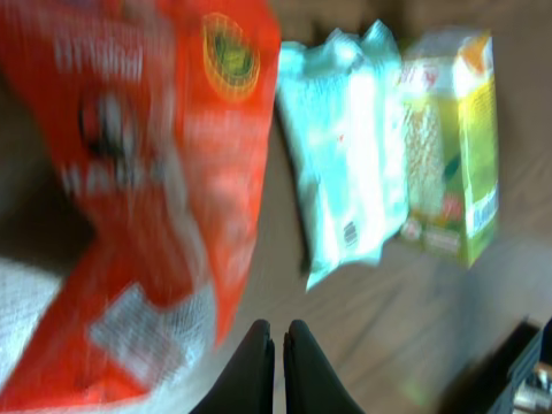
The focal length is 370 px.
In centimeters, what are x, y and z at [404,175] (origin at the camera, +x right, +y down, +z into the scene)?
(7.8, -1.9, 22.7)

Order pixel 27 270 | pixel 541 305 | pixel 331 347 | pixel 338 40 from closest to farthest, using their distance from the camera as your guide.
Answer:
pixel 27 270 → pixel 338 40 → pixel 331 347 → pixel 541 305

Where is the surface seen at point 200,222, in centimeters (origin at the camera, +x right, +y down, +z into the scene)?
(-2.6, 0.5, 12.7)

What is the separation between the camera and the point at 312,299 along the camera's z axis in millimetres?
234

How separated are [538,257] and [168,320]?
0.536 metres

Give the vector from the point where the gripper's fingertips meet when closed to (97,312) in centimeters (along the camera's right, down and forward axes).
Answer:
(-5.1, -0.3, 1.2)

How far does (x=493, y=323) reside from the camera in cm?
43.9

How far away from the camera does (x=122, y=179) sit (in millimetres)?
108

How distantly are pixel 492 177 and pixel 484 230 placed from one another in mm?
34

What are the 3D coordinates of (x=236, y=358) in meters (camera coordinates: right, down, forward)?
(-0.008, 0.029, 0.072)

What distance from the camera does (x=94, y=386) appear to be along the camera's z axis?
102 mm

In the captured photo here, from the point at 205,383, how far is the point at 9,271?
4.40 inches

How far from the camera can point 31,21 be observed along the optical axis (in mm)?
94

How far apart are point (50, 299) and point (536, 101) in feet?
1.486

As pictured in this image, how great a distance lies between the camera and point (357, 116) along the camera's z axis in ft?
0.619

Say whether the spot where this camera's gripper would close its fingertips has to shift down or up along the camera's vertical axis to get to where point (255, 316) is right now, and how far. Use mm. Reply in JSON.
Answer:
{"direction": "down", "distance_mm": 27}

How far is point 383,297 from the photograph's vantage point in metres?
0.283

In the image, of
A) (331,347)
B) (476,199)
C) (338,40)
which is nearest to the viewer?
(338,40)

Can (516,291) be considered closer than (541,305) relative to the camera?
Yes

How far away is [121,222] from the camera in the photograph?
0.111 m

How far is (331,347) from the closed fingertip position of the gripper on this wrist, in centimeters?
17.8

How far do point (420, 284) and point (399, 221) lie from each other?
0.099 m

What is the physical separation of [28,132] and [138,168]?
0.050m

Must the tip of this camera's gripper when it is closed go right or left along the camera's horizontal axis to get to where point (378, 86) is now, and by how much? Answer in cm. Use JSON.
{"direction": "right", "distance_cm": 5.4}

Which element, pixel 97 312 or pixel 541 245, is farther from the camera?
pixel 541 245

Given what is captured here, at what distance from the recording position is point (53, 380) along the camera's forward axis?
0.329 feet

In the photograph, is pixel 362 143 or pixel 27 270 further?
pixel 362 143
